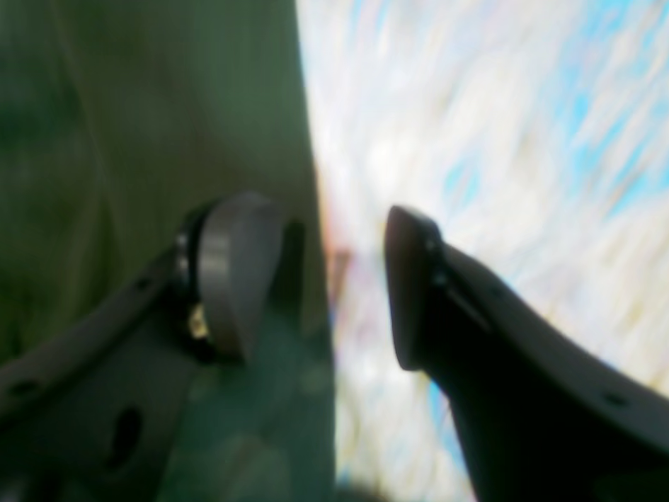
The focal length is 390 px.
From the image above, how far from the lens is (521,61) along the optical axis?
0.164 metres

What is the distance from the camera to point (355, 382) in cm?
16.7

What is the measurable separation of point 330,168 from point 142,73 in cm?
7.7

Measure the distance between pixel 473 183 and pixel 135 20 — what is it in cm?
14.5

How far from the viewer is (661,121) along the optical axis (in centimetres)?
17.5

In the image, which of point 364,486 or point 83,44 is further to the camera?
point 364,486

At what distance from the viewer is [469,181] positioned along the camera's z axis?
166mm

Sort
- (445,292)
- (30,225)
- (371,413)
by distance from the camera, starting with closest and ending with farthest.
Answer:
(445,292)
(30,225)
(371,413)

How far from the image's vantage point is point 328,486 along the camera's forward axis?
167 millimetres

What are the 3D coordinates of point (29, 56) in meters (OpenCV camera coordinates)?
(-0.118, -0.075, 0.143)

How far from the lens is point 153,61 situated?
137 mm

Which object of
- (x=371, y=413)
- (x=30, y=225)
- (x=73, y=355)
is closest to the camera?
(x=73, y=355)

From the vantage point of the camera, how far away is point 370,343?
0.547 ft

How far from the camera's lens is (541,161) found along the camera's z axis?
0.169 metres

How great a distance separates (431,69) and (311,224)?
0.261 feet

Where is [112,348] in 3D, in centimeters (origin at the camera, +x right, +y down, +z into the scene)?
(-3.7, 1.6, 6.3)

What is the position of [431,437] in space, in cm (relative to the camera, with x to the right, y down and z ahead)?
(4.3, 8.3, 17.5)

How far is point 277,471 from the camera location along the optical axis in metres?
0.155

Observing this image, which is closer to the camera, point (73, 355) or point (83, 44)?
point (73, 355)

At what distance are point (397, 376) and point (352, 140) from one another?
0.102 meters

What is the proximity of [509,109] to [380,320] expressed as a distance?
103mm

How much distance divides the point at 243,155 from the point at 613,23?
16.6 centimetres

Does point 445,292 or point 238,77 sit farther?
point 238,77
